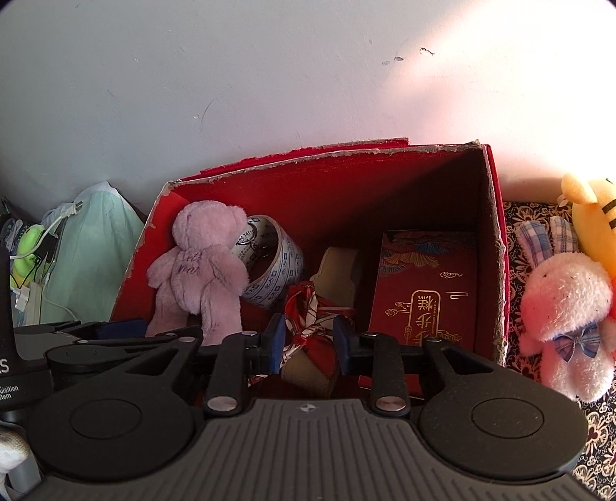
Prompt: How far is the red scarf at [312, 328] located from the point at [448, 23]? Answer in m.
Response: roughly 0.255 m

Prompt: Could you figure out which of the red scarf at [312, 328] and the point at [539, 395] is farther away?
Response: The red scarf at [312, 328], I'd say.

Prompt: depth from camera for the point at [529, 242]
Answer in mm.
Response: 203 mm, roughly.

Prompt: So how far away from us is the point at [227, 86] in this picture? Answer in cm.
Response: Maybe 22.6 cm.

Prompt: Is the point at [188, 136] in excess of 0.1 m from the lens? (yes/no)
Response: Yes

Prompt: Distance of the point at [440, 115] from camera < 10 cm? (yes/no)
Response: No

